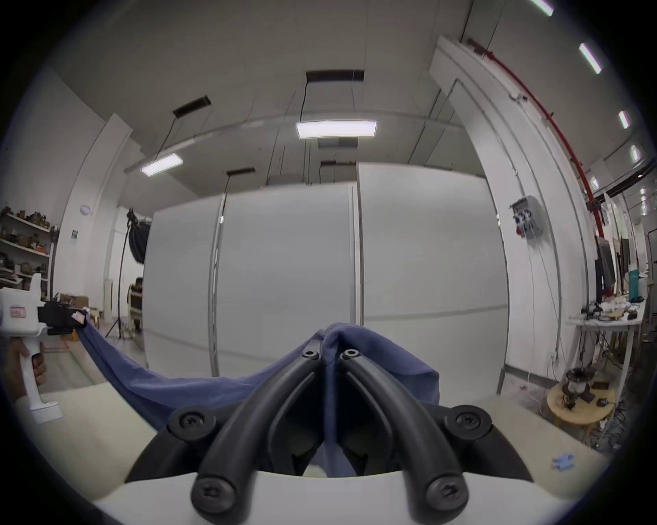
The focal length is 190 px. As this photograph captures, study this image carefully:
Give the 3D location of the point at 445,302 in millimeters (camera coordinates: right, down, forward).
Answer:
(745, 252, 1080)

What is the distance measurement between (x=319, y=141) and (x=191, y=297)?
563.6 centimetres

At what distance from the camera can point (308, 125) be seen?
2393mm

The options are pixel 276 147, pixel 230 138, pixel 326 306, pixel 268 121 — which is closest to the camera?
pixel 326 306

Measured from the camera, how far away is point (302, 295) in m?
1.174

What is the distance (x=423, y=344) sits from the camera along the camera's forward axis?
1.048 meters

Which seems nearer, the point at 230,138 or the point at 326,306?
the point at 326,306

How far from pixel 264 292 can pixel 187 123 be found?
5717 mm

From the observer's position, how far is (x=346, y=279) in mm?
1168

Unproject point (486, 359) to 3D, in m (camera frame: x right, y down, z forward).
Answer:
(1.130, 0.695, 0.979)

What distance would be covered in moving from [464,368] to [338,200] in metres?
1.453

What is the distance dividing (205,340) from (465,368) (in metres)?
1.841

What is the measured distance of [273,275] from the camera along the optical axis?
1.212m

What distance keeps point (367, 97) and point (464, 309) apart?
185.78 inches

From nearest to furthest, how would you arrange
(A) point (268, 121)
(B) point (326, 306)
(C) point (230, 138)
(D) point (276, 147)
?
(B) point (326, 306) → (A) point (268, 121) → (C) point (230, 138) → (D) point (276, 147)

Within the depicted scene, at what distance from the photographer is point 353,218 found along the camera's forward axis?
1.234m

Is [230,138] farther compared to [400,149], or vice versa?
[400,149]

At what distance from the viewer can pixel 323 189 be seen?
4.224ft

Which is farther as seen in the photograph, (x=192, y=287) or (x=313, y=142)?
(x=313, y=142)

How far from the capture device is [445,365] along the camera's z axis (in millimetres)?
1007

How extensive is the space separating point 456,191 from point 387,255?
79.4cm

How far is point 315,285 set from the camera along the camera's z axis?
1.177 meters

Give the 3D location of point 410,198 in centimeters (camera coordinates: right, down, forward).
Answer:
(56.7, -44.8, 122.0)
